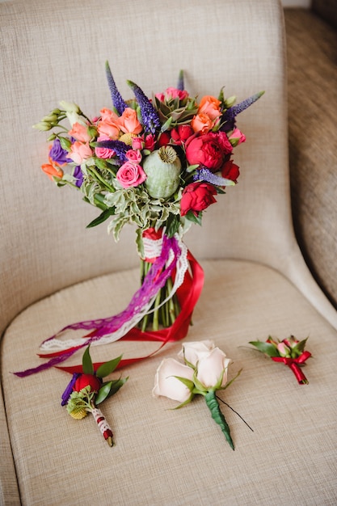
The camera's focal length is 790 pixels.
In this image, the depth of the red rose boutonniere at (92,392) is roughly 938 mm.
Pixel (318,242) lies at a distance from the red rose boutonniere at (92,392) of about 399 mm.
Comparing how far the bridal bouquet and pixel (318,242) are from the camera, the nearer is the bridal bouquet.
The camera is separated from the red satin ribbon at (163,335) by 1042 mm.
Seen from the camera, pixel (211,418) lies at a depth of 937 mm.
